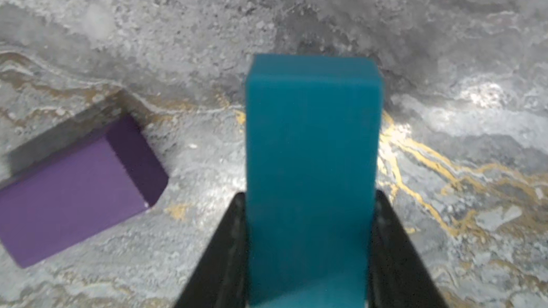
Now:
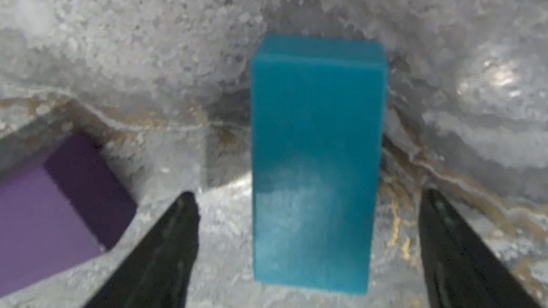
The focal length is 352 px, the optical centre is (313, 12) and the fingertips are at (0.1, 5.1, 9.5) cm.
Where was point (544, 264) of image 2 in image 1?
[485, 214]
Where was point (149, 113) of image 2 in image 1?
[183, 99]
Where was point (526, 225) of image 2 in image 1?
[470, 182]
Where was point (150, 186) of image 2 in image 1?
[180, 160]
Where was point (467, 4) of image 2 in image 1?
[419, 15]
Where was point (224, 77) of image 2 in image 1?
[243, 70]
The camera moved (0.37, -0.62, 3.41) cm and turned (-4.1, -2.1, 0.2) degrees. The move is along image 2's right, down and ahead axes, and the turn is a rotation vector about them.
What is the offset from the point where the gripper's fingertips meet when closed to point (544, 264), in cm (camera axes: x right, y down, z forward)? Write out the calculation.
Match in image 1: (485, 214)
Lens distortion: small
Without the rotation = (485, 214) rotated by (4.1, 2.1, -0.2) degrees = (495, 185)
Shift in y = 185 − 264 = -79 px
Pixels from centre = 185 − 12 = 173 px
Depth = (focal length × move down − pixels from centre × move ahead) / shift = (352 × (-0.62) − 173 × 3.41) / (-79) = (-218.24 − 589.93) / (-79) = -808.17 / (-79) = 10.2 cm
Right of the camera ≈ 6.7 cm
Down from the camera ≈ 6.8 cm
Offset = (right, down, depth) − fingertips = (6.7, 6.8, 10.2) − (0.1, 5.1, 9.5) = (6.6, 1.7, 0.7) cm
Between the fingers? no
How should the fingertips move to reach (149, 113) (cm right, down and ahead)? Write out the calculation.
Match in image 1: (183, 99)
Lens distortion: small
Without the rotation = (183, 99) rotated by (4.1, 2.1, -0.2) degrees = (200, 72)
Shift in x = 200 − 149 = 51 px
Pixels from centre = 200 − 313 = -113 px
Depth = (focal length × move right − pixels from centre × move ahead) / shift = (352 × 0.37 − (-113) × 3.41) / 51 = (130.24 − (-385.33)) / 51 = 515.57 / 51 = 10.1 cm
Right of the camera ≈ -4.7 cm
Down from the camera ≈ 2.7 cm
Offset = (right, down, depth) − fingertips = (-4.7, 2.7, 10.1) − (0.1, 5.1, 9.5) = (-4.8, -2.4, 0.6) cm
Between the fingers? no
